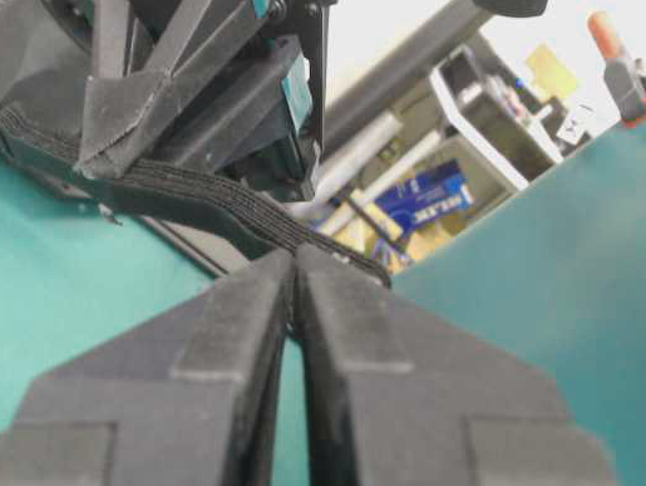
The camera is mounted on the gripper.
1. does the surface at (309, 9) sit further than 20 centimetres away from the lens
yes
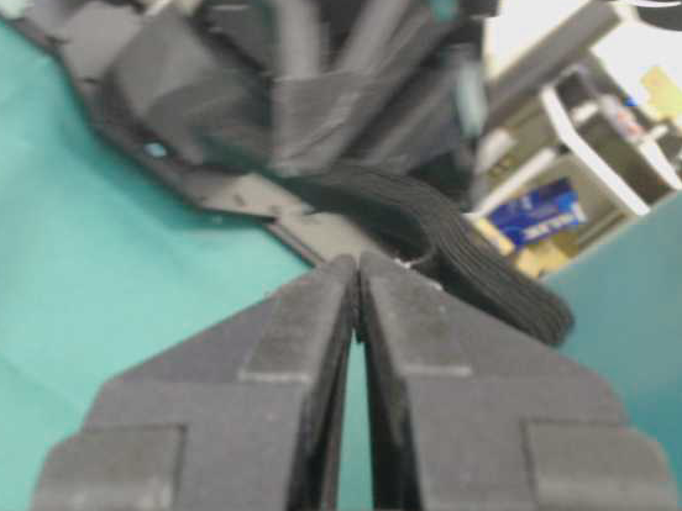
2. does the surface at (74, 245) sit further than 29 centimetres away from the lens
yes
